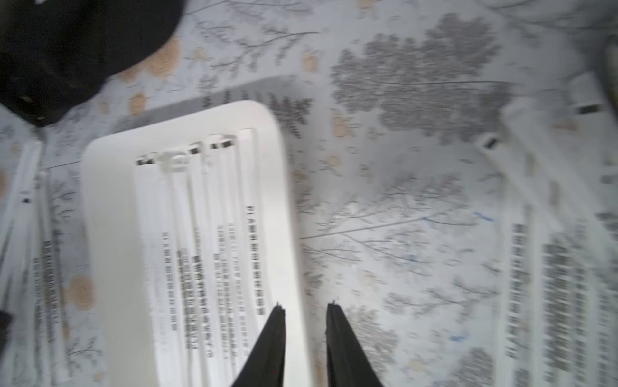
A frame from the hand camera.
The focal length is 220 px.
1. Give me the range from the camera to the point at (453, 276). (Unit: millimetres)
167 millimetres
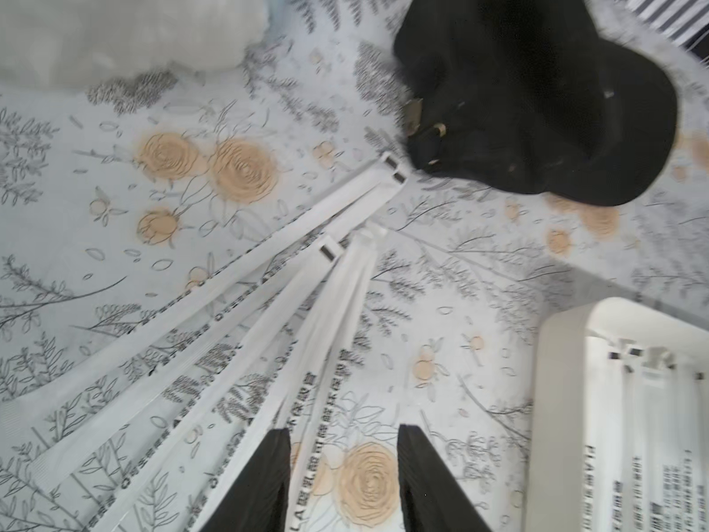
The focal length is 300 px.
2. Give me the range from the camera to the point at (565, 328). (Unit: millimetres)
187 millimetres
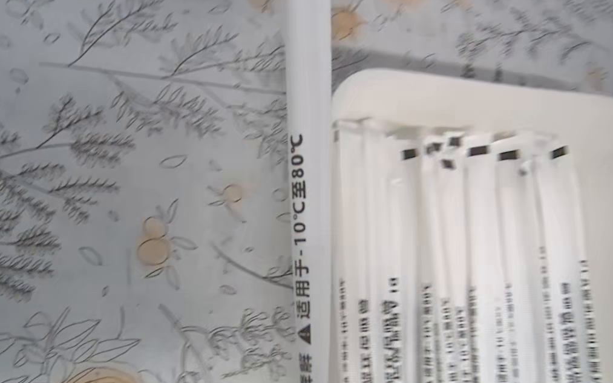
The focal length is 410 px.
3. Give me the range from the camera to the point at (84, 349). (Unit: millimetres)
157 millimetres
